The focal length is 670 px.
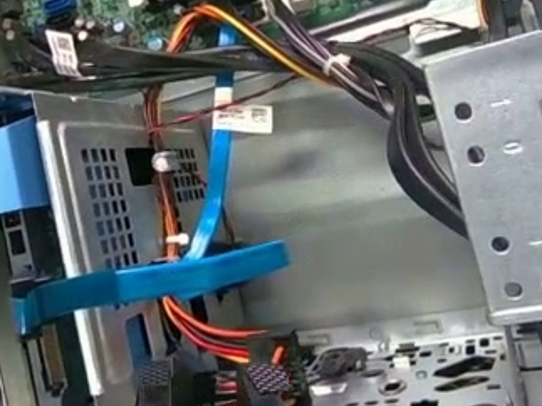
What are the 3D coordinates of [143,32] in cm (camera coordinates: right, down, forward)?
(-6.5, -8.7, 33.1)

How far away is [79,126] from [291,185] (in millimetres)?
134

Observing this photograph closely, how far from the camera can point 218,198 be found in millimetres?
278

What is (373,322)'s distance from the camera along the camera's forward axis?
13.11 inches

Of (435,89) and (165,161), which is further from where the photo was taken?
(165,161)

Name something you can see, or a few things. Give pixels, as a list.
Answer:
- black cable plug [203, 395]

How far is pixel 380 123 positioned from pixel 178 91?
0.330 feet

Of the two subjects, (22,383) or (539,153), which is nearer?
(539,153)

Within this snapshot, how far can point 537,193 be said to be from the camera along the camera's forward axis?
15.4 cm

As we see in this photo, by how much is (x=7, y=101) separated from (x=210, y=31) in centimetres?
12.6

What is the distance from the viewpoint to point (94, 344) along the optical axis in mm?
207

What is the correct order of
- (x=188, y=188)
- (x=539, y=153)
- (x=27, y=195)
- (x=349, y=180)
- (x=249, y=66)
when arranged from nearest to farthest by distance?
(x=539, y=153) < (x=27, y=195) < (x=249, y=66) < (x=188, y=188) < (x=349, y=180)

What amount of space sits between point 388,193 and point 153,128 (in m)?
0.12

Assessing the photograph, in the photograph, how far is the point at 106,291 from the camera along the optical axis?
154 mm

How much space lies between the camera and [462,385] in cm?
25.3

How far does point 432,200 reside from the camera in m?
0.20

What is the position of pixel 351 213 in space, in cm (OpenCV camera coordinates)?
(3.7, 0.5, 33.0)

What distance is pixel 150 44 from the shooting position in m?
0.32
